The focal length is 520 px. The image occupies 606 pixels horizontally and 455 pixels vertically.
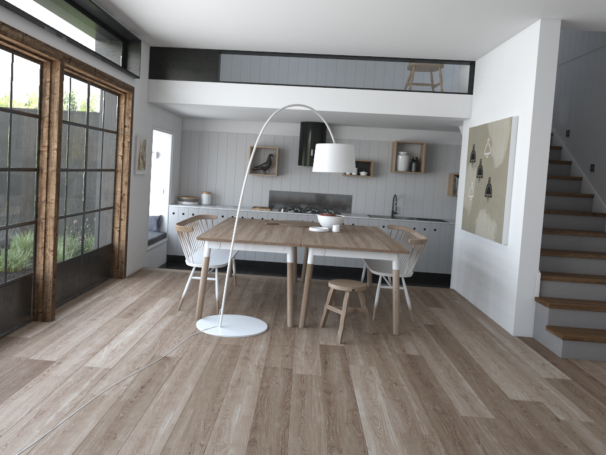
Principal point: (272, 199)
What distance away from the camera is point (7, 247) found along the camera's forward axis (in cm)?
395

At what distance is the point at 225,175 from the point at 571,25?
530 cm

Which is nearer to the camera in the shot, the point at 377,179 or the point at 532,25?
the point at 532,25

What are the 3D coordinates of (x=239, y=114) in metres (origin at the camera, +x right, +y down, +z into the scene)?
(-0.49, -1.23, 7.58)

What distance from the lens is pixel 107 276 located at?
605cm

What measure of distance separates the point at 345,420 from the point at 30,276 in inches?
112

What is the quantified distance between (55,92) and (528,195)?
13.8 feet

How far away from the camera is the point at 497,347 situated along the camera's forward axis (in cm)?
441

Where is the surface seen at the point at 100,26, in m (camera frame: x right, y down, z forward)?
(-1.76, -1.77, 5.35)

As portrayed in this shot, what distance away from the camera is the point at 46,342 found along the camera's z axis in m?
3.91

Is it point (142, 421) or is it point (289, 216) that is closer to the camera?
point (142, 421)

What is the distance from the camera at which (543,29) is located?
4615 millimetres

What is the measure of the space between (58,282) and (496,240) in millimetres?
4214

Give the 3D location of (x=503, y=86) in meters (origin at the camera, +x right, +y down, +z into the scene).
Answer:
(2.38, -1.16, 5.41)

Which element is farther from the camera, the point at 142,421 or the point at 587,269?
the point at 587,269

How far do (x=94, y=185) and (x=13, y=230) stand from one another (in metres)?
1.56

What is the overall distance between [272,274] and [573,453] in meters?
5.19

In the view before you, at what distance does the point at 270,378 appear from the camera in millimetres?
3480

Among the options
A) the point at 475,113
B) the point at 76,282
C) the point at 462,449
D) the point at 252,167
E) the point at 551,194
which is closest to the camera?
the point at 462,449

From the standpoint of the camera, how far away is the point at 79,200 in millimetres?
5166

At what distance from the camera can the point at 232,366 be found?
3.65 meters

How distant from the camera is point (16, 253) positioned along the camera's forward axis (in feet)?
13.4

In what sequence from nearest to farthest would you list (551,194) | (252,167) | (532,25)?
(532,25)
(551,194)
(252,167)
